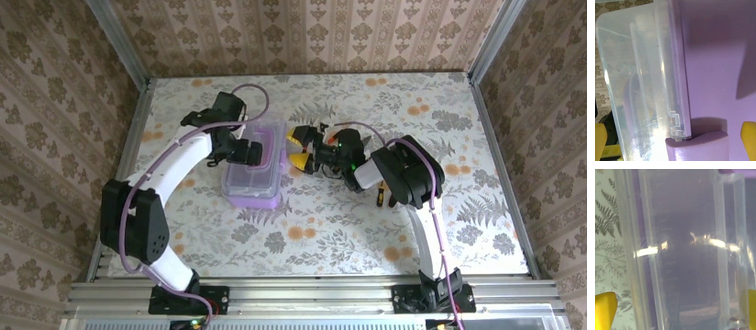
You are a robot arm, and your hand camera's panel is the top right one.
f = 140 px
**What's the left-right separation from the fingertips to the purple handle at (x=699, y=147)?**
My estimate is 1.7 cm to the right.

